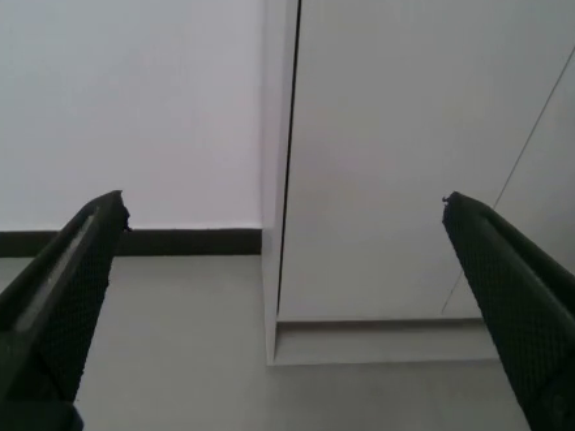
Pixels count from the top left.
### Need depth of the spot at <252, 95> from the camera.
0.55 m.

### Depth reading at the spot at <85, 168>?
0.59 m.

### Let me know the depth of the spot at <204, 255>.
0.72 m.

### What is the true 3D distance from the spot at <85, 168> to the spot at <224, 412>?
0.39 m.

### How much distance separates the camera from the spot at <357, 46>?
0.31 m.

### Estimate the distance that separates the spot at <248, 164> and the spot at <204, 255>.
0.20 m.

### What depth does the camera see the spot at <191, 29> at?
0.50 m.

